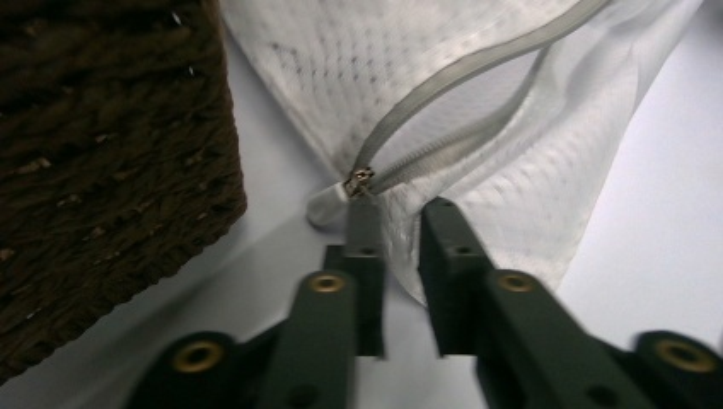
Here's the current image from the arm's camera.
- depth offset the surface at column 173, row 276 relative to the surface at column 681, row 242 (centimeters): -4.2
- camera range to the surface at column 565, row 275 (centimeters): 13.1
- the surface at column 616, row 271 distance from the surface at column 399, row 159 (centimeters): 10.3
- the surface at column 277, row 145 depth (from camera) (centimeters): 13.8
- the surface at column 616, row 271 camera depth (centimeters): 14.3
